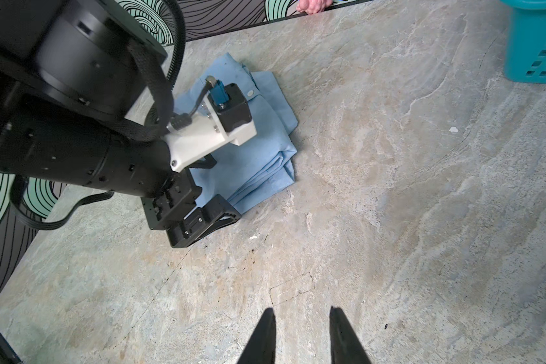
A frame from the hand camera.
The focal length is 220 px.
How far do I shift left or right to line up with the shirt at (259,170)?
left 0.051 m
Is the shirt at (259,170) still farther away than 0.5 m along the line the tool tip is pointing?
no
